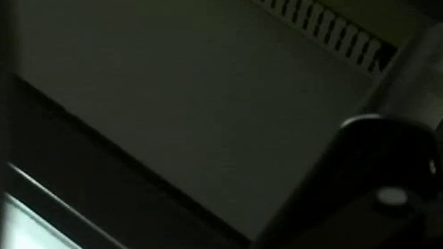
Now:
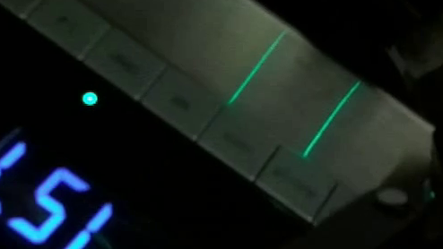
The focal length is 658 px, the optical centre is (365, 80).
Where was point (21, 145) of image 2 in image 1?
out of view
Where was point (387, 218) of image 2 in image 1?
on the gripper
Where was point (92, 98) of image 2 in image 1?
out of view
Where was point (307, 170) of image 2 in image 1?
out of view
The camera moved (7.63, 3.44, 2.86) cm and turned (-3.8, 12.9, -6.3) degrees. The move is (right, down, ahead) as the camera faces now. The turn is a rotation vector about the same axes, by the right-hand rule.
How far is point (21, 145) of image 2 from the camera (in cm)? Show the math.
In image 1: out of view, so can't triangulate
Depth by eye ≈ 14.0 cm
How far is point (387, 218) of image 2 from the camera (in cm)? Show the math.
In image 1: it moves with the camera, so can't triangulate
Depth by eye ≈ 11.5 cm
